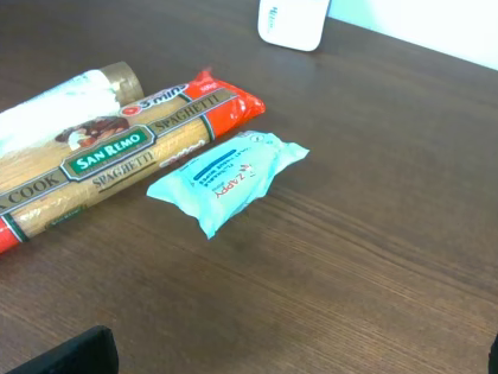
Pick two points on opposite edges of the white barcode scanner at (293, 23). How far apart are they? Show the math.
Physical size ~ 9.1 cm
Edge pixels: (259, 23), (324, 23)
Size in the image = 324 - 259 = 65 px
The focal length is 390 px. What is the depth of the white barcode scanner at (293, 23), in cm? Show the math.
Distance = focal length * physical size / size in the image = 390 * 9.1 / 65 = 54.6 cm
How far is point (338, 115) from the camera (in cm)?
46.4
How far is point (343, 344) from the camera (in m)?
0.28
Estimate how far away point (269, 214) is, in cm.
35.3
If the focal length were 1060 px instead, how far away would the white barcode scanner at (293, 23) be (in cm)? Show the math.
Distance = focal length * physical size / size in the image = 1060 * 9.1 / 65 = 148.4 cm
